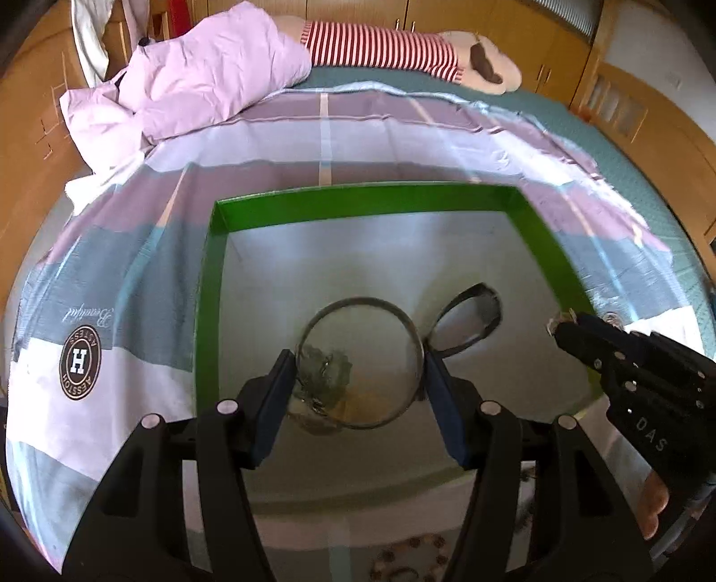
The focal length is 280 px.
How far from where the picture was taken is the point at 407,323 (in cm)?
12.2

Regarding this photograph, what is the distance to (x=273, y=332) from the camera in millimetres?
200

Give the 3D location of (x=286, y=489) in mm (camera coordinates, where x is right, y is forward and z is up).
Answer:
(-47, 138, -134)

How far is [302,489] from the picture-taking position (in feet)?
0.461

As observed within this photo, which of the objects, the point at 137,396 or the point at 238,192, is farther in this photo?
the point at 238,192

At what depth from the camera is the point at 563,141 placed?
1.647 feet

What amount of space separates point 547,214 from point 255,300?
0.385m

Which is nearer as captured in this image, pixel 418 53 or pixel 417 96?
pixel 417 96

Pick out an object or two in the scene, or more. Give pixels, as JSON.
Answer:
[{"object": "round bangle", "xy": [405, 333]}]

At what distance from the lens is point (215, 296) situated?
162 millimetres

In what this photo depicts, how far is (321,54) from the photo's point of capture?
60.2 centimetres

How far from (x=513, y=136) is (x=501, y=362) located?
46.2 cm

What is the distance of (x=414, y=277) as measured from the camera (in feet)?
0.782

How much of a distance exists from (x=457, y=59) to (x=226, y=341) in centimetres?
98.1

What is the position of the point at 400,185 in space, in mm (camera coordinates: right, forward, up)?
(33, 201, 77)

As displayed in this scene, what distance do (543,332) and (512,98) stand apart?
0.915 metres

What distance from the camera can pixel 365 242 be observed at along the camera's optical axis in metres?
0.246

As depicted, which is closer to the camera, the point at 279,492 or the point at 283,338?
the point at 279,492
